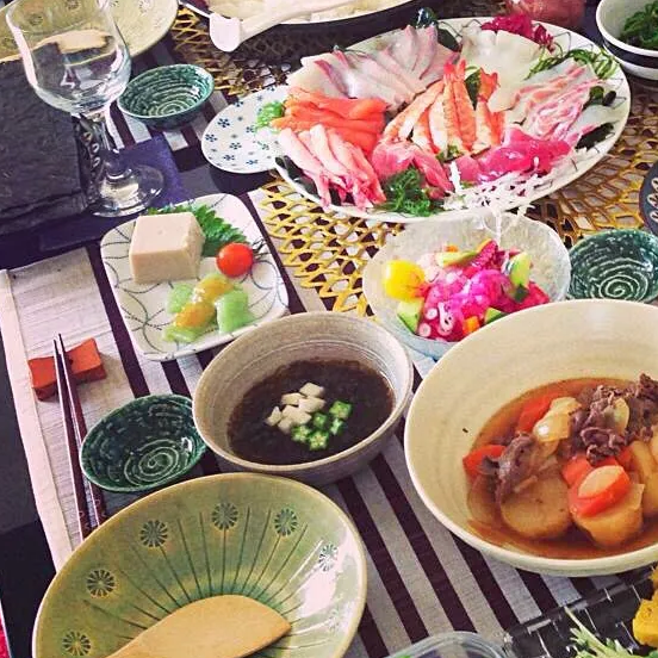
[request] How long is the sashimi platter please? Roughly is fine. Use a full sentence.
[reply] The length of the sashimi platter is about 0.27 m.
[request] What's the depth to the small ceramic dish at x=185, y=571? Roughly is fine. Use a full sentence.
[reply] The estimated depth of the small ceramic dish at x=185, y=571 from the camera is 1.08 m.
